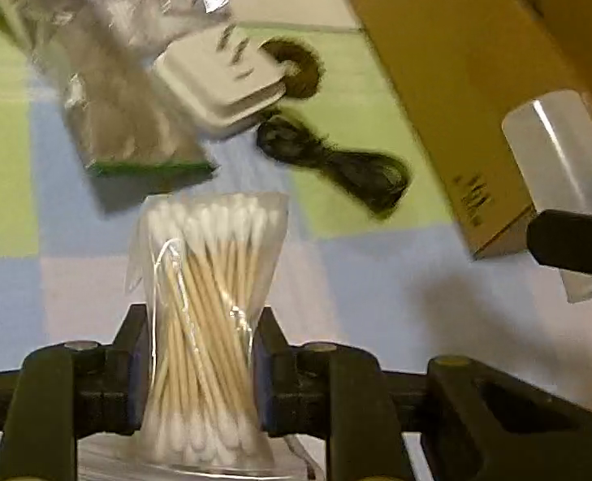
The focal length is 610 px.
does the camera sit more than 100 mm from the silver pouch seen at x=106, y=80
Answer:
yes
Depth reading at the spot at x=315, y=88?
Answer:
approx. 391 mm
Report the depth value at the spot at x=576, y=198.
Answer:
approx. 205 mm
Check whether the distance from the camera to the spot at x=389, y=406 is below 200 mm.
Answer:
yes
